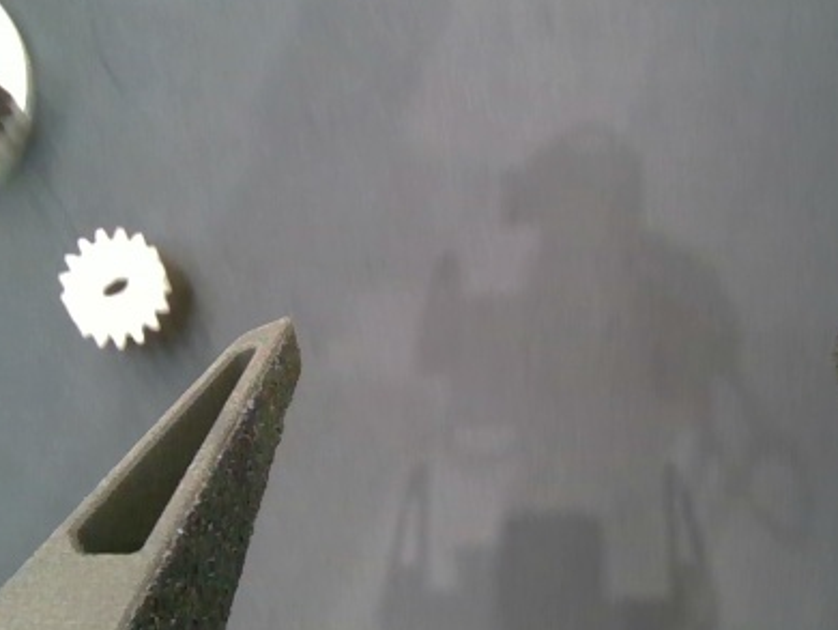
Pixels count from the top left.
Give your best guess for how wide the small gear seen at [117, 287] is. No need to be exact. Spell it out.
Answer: Four centimetres.
